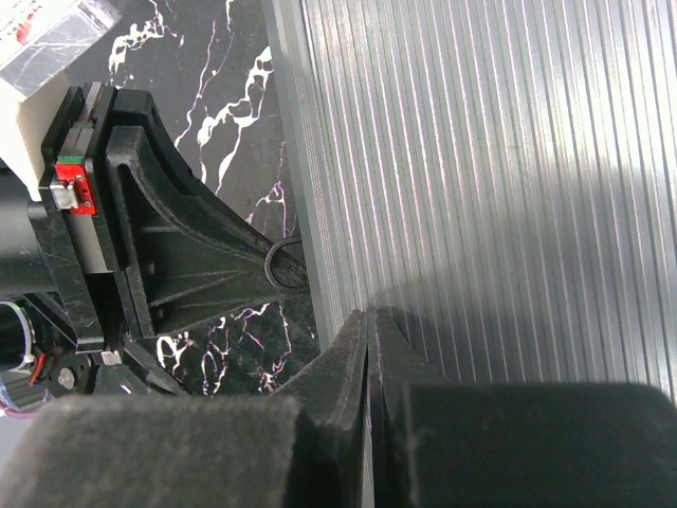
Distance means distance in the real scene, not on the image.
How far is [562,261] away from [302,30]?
11.4 cm

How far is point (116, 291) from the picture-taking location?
20.5 cm

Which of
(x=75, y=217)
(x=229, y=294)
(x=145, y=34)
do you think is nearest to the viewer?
(x=75, y=217)

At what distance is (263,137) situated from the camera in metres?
0.29

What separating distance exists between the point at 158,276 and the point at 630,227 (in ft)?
0.60

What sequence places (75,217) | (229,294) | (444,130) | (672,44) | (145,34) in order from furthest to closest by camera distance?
(145,34)
(229,294)
(75,217)
(444,130)
(672,44)

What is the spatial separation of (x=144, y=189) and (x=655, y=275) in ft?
0.54

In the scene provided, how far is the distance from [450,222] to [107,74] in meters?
0.33

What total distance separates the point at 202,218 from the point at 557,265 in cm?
14.4

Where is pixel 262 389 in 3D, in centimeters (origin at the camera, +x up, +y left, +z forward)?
(-9.3, 5.1, 31.8)

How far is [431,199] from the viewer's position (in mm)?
142

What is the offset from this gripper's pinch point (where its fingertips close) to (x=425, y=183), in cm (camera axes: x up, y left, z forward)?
(4.1, -2.3, -0.7)

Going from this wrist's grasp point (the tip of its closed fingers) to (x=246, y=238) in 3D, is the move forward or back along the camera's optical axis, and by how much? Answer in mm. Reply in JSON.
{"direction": "forward", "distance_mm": 74}

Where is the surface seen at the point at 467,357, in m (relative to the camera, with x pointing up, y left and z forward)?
(-0.033, -0.041, 0.143)

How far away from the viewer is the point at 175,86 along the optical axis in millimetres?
328

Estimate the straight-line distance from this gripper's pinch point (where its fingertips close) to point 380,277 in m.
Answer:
0.01

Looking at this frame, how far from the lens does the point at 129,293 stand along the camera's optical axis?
198 mm

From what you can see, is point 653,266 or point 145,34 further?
point 145,34

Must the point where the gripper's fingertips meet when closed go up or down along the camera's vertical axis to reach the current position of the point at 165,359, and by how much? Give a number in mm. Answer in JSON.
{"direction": "down", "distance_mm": 63}

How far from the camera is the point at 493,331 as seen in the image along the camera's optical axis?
13.8cm

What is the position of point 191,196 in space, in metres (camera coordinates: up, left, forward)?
(0.025, 0.063, 0.205)

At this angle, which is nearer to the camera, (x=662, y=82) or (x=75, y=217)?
(x=662, y=82)

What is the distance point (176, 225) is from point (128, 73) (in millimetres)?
224

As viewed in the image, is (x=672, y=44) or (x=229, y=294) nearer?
(x=672, y=44)

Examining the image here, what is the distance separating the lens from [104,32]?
0.13 m

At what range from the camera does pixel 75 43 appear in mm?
131

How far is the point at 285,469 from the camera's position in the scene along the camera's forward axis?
3.6cm
